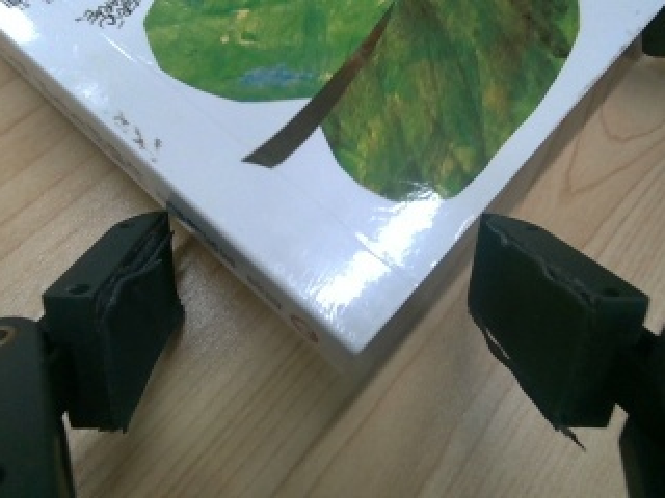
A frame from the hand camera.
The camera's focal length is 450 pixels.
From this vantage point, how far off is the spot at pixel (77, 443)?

That's 8.9cm.

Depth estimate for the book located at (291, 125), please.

I'd estimate 8.7cm.

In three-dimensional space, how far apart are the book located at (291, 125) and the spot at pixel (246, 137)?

Roughly 0.9cm.

